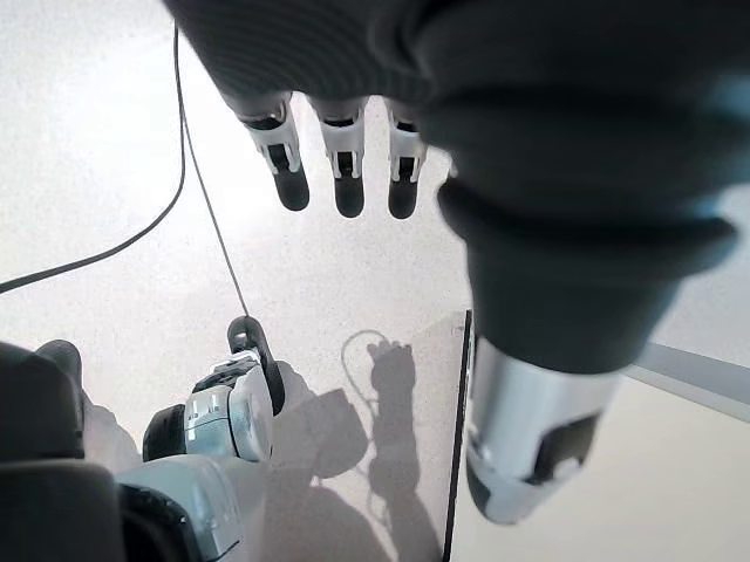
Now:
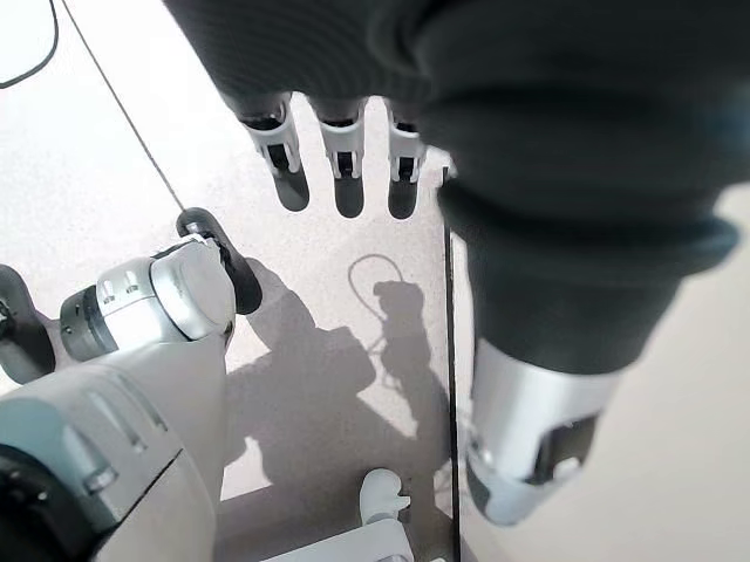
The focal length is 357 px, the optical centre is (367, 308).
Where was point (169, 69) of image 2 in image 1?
[255, 208]
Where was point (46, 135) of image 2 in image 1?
[141, 244]
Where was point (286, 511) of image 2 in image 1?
out of view
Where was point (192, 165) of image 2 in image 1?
[254, 282]
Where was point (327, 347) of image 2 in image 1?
[336, 460]
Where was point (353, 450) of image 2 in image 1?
out of view
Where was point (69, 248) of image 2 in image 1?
[130, 336]
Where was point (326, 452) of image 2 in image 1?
out of view
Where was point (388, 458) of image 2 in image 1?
out of view
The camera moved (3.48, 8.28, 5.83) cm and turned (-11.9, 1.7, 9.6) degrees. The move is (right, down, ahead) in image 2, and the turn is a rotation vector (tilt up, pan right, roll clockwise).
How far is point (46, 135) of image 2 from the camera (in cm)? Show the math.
In image 1: (141, 244)
Lens distortion: too large to triangulate
Estimated depth ≈ 53.7 cm
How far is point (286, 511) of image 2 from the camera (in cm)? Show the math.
In image 1: out of view, so can't triangulate
Estimated depth ≈ 77.8 cm
